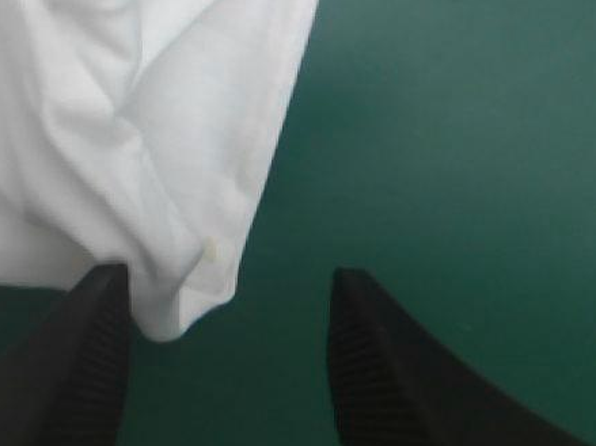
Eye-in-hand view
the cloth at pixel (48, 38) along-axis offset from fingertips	17 mm
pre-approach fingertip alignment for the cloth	33 mm left, then 47 mm up
